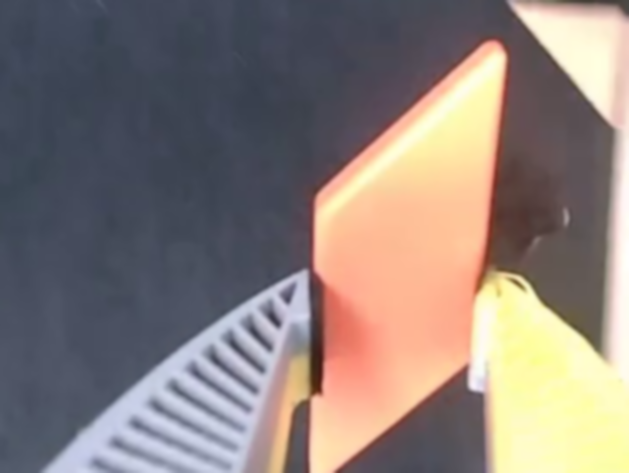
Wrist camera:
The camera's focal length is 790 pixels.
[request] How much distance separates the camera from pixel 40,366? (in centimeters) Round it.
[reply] 28
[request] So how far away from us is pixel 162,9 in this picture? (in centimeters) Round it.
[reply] 25
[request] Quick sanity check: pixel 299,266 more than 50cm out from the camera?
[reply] No
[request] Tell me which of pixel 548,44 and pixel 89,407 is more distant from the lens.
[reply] pixel 89,407
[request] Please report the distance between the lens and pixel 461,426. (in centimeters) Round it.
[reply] 26
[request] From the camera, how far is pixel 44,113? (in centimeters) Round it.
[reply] 26
